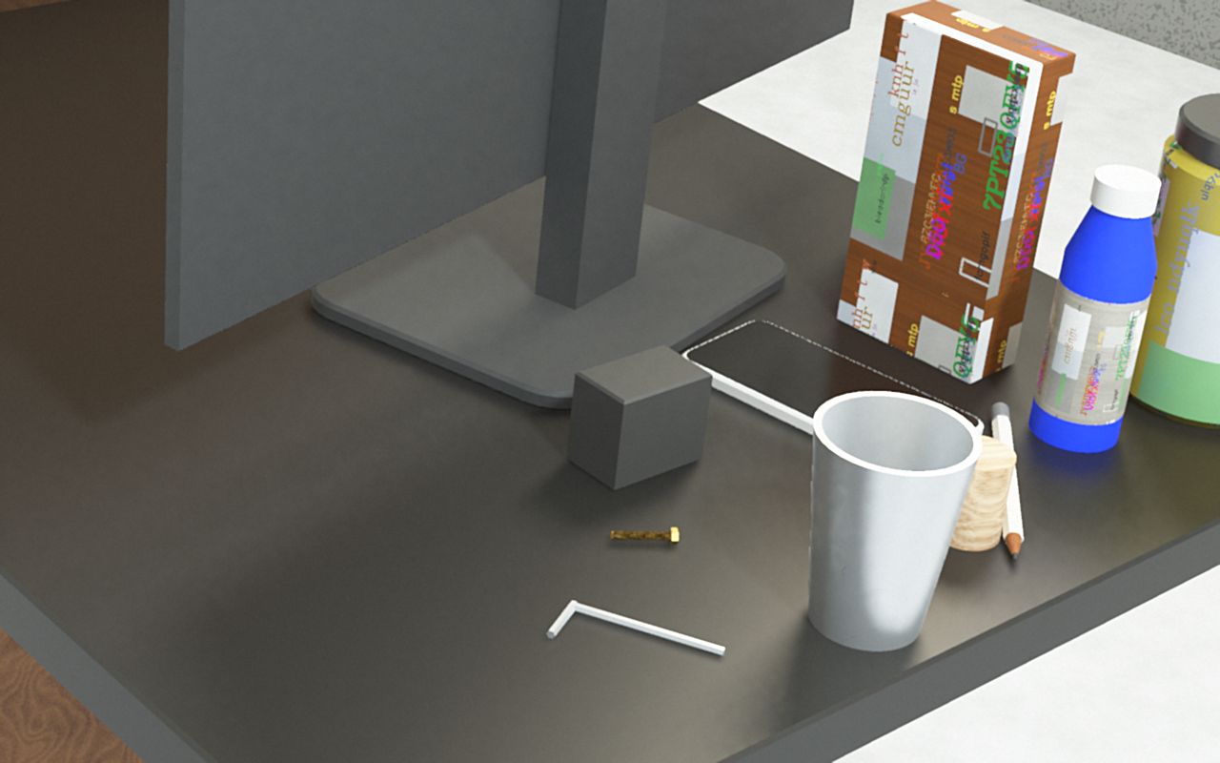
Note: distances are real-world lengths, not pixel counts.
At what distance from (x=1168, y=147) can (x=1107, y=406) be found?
0.13 meters

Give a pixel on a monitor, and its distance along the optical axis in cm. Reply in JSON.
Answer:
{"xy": [445, 134], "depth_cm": 110.0}

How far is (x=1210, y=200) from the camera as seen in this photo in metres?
1.13

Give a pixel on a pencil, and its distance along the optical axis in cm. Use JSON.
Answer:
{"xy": [1012, 505], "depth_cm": 107.9}

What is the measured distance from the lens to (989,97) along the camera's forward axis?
1.14 metres

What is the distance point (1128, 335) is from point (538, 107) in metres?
0.30

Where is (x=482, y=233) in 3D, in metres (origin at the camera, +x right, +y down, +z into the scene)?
(-0.067, -0.078, 1.273)

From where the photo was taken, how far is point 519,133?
115.3cm

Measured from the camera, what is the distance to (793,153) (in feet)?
4.73

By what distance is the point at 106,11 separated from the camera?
60.44 inches

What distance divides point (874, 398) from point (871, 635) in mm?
97

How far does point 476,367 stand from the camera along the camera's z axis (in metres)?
1.14

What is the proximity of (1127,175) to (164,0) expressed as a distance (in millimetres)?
716

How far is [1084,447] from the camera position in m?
1.15

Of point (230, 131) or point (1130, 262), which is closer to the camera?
point (230, 131)

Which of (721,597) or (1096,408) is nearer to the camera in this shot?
(721,597)

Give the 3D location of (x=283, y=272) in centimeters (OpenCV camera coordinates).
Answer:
(-14.0, -4.7, 103.1)

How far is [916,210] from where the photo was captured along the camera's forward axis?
1189mm

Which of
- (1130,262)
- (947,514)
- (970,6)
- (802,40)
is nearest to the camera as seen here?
(947,514)
